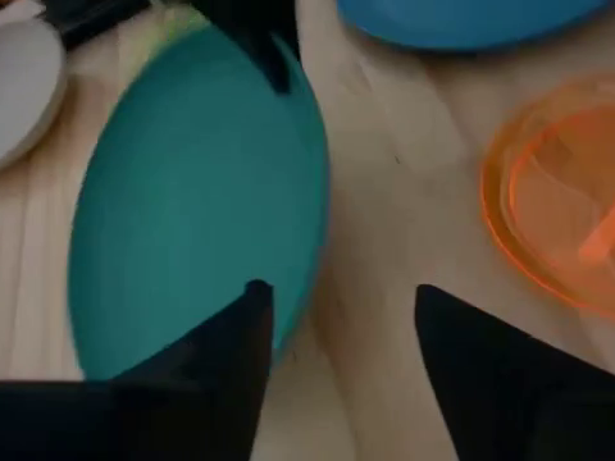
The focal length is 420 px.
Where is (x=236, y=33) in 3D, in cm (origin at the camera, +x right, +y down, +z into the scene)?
(-3.4, -9.5, 20.2)

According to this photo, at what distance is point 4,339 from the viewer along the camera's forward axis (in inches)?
13.32

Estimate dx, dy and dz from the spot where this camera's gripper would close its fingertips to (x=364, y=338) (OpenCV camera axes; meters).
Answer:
(0.020, 0.041, 0.126)

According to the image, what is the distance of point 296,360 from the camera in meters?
0.242

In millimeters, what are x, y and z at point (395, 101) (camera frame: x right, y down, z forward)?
(64, -93, 300)

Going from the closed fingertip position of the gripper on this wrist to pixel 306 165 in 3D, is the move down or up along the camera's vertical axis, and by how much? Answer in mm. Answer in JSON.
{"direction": "up", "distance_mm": 50}

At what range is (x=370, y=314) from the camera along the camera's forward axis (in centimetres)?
24.0

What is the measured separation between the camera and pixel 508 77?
10.97 inches

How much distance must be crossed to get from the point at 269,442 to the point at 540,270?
0.175 meters

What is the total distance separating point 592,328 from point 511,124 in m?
0.132

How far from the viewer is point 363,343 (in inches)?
9.23

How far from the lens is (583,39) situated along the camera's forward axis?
27.2cm

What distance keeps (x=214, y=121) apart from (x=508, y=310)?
0.636ft

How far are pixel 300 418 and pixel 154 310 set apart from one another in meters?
0.101

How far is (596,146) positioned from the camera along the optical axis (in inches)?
9.43

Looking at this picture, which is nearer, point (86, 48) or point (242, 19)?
point (242, 19)

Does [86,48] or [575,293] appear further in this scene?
[86,48]

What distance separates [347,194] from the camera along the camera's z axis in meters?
0.280

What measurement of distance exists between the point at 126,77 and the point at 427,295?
17.23 inches

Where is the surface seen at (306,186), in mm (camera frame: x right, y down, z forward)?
(0, -20, 191)

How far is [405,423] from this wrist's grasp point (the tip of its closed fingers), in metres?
0.134

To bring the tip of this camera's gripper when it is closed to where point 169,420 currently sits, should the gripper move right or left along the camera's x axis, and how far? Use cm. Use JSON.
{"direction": "left", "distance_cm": 2.7}

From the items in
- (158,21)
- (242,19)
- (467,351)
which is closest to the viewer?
(467,351)

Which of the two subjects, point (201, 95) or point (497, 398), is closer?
point (497, 398)

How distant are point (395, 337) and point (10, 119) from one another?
1.606 ft

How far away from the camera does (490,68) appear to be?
28.6 centimetres

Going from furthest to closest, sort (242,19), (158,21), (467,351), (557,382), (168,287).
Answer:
(158,21) > (168,287) > (242,19) > (467,351) > (557,382)
